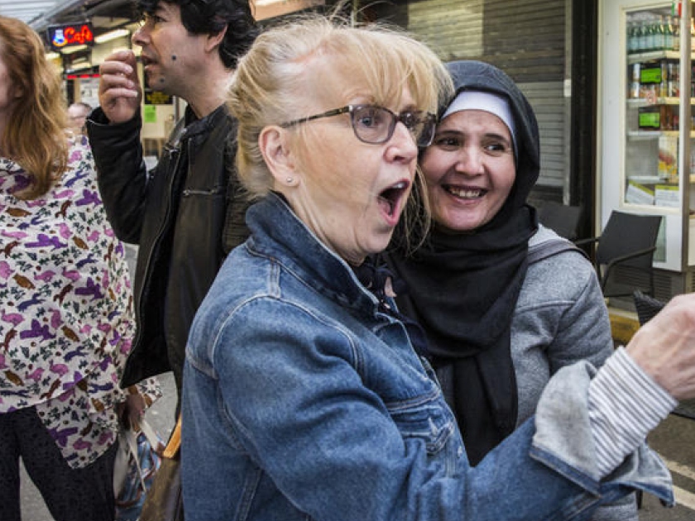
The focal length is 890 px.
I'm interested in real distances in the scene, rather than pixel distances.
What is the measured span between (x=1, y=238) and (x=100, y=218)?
0.90ft

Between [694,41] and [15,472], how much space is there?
19.5ft

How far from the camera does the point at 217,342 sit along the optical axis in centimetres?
101

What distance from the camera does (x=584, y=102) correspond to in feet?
23.4

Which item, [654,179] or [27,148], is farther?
[654,179]

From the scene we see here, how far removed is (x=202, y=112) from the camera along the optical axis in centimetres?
210

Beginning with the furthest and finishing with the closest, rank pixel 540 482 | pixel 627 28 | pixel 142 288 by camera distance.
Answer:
pixel 627 28 > pixel 142 288 > pixel 540 482

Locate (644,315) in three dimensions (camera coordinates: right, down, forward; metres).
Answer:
(1.26, 0.23, 3.74)

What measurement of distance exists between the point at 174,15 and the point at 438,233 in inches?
30.9

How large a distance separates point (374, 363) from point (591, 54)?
6518mm

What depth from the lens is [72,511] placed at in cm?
242

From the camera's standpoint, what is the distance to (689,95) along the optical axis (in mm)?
6550

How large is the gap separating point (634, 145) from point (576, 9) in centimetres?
117

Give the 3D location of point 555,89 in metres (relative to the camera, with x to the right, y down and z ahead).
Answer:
(1.72, -1.41, 7.30)

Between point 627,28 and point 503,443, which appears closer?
point 503,443

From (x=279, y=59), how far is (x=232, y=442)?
502mm

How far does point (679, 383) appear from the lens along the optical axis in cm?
88

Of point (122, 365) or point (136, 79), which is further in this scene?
point (122, 365)

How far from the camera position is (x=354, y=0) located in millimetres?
8508

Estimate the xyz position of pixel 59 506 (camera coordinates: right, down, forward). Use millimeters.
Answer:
(-777, 664, 2416)

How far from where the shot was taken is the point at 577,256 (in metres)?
1.74

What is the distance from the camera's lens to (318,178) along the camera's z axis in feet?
3.74

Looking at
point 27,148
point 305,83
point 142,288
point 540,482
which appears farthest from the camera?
point 27,148
